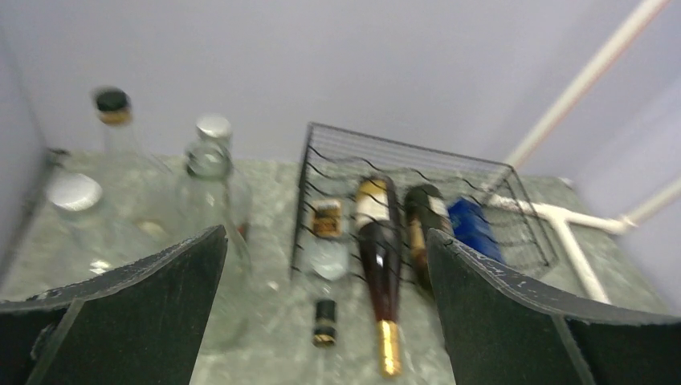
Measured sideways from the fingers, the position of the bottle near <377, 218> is 6 cm right.
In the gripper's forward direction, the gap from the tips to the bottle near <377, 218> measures 24 cm.
